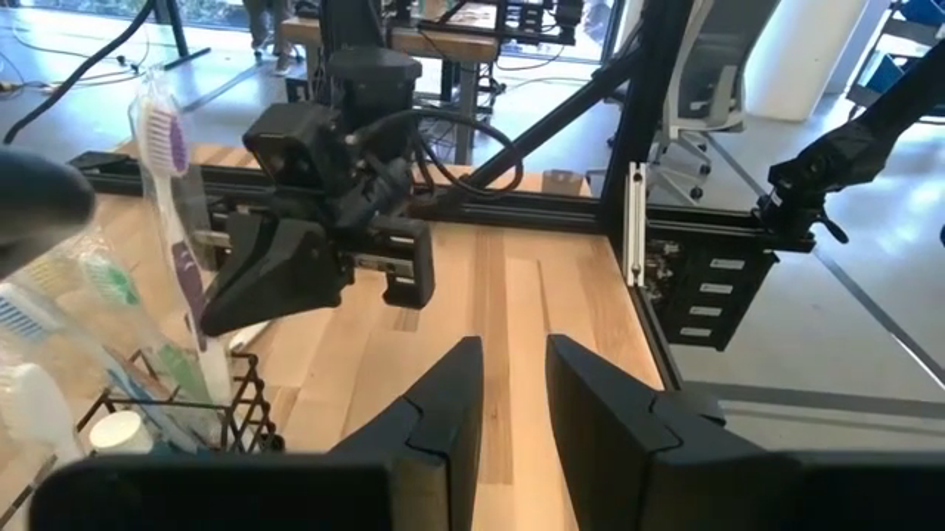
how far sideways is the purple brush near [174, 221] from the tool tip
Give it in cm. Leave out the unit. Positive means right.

-14.7

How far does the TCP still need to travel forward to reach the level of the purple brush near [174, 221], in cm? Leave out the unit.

11.4

